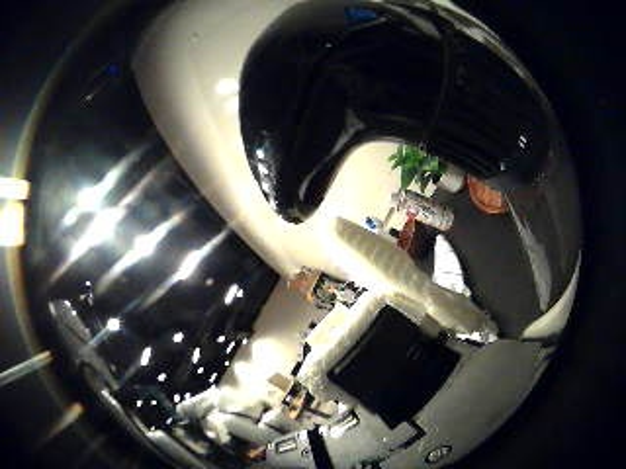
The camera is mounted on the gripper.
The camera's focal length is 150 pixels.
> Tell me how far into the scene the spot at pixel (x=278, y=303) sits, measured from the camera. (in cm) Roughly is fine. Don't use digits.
Five hundred fifty centimetres
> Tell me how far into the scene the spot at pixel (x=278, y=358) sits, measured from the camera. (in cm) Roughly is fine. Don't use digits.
Four hundred six centimetres
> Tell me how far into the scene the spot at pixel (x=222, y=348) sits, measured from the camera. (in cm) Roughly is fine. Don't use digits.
Three hundred seventy-three centimetres
